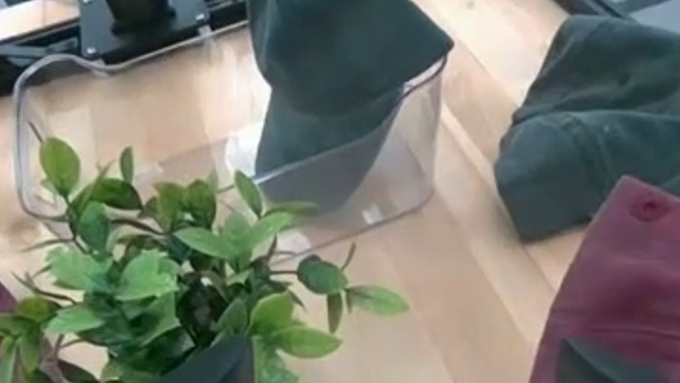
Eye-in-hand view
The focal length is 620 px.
<question>To measure how far the plant is from the gripper, holding the tape's zero end at the gripper, which way would the tape run as seen from the camera, right or left?</question>
<answer>left</answer>
<question>To line up the gripper with the plant, which way, left or right, should the plant be moved in the camera's view?</question>
<answer>right</answer>
